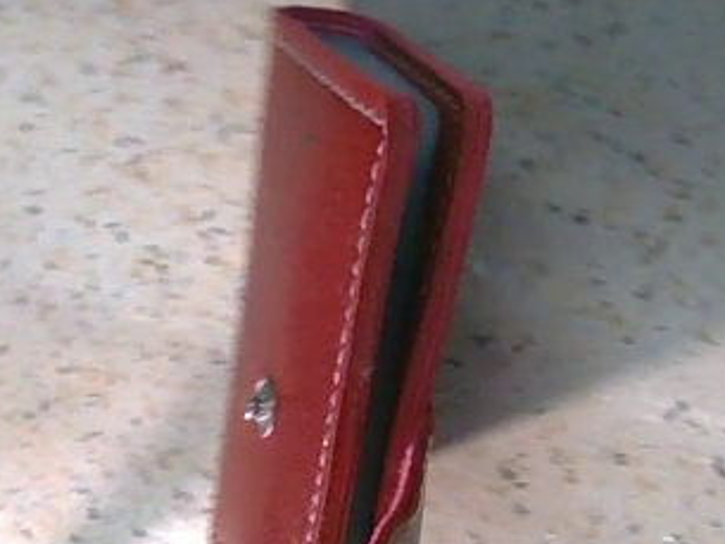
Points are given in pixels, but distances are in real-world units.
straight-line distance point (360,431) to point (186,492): 5.1 in.
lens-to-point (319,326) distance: 4.4 in.
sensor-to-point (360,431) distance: 4.1 in.
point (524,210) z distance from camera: 6.3 in.
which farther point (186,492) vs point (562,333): Point (186,492).
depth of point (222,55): 7.3 in.
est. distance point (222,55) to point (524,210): 2.7 in.
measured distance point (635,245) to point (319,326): 2.5 in.
